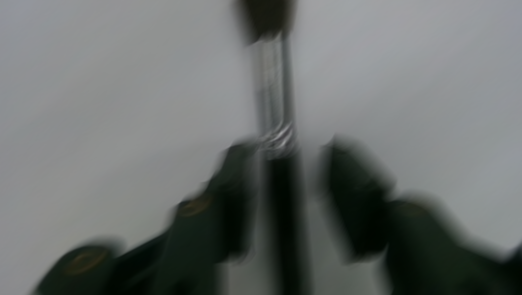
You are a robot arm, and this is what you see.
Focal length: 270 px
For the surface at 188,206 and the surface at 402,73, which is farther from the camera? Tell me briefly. The surface at 402,73 is further away.
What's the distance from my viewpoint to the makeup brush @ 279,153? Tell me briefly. About 9.9 centimetres.
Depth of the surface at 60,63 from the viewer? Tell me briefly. The camera is 11.4 centimetres from the surface at 60,63.
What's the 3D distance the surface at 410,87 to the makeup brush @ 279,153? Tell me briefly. The distance is about 6.3 centimetres.
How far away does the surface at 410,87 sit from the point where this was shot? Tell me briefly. Maybe 11.1 centimetres.
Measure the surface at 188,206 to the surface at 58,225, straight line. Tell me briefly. roughly 7.9 centimetres
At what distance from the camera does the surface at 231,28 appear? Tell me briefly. About 11.4 centimetres from the camera.
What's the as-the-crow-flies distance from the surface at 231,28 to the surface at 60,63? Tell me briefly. Estimated: 7.5 centimetres.
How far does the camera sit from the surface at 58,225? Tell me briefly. Around 10.8 centimetres.
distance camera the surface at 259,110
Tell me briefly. Roughly 11.1 centimetres.
